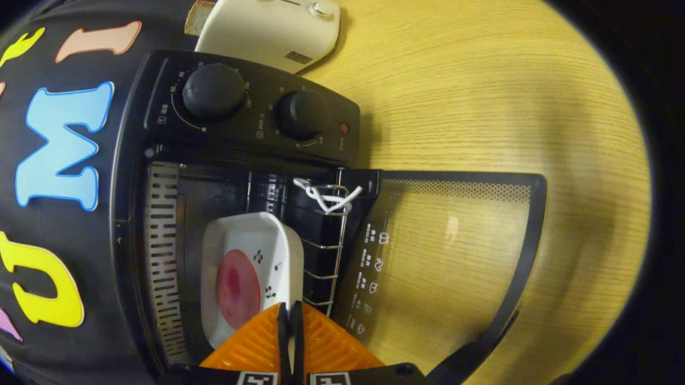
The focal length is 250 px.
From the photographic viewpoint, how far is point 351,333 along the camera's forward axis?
0.203 metres

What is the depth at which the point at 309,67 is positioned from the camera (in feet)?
0.931

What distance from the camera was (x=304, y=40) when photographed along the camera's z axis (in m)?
0.219

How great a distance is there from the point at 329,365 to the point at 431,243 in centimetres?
12.1

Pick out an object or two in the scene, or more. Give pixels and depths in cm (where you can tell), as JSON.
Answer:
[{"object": "white dish", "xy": [259, 246], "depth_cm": 17.2}, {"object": "wooden counter", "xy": [486, 82]}, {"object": "cream pop-up toaster", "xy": [272, 22]}, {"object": "wire rack", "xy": [327, 255]}]

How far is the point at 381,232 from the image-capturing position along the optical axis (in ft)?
0.642

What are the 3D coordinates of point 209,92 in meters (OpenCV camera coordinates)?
(-0.067, -0.064, 0.107)

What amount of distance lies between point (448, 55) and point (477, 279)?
7.64 inches

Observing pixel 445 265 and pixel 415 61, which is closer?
pixel 445 265

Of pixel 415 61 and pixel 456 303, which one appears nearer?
pixel 456 303

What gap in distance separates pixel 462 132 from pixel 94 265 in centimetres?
75.4

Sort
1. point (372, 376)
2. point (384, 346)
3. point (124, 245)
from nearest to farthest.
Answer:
point (372, 376)
point (124, 245)
point (384, 346)

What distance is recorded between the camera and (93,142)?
343 mm

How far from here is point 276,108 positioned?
0.489 feet

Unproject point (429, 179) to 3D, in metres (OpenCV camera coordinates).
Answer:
(0.064, -0.012, 0.172)

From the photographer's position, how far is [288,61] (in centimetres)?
25.6

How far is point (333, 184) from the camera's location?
0.190 meters

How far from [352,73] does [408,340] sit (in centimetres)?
29.4
